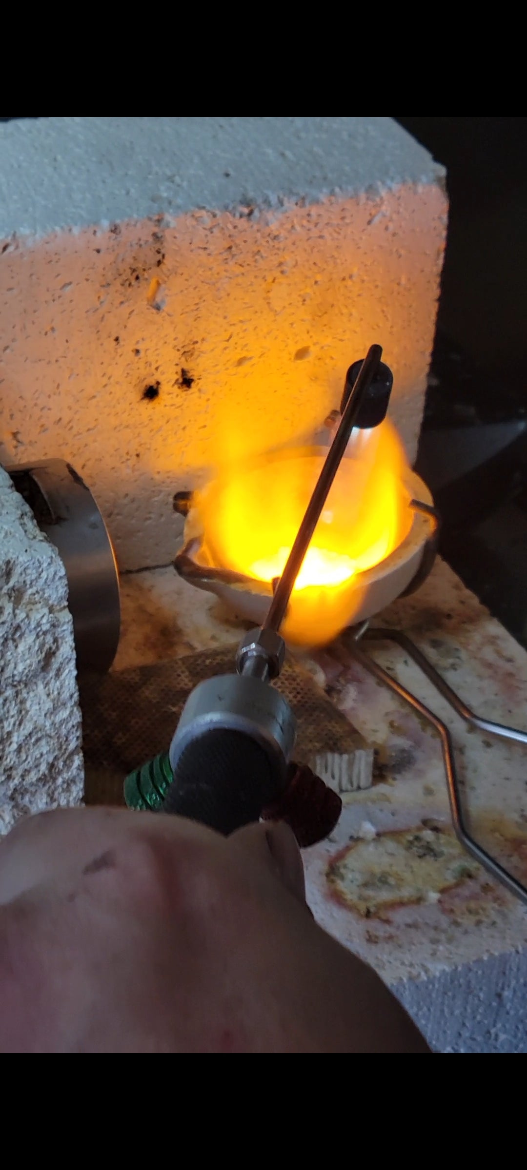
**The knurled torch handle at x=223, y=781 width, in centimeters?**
roughly 2.8 cm

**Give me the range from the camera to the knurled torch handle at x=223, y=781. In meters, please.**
Maybe 0.424 m.

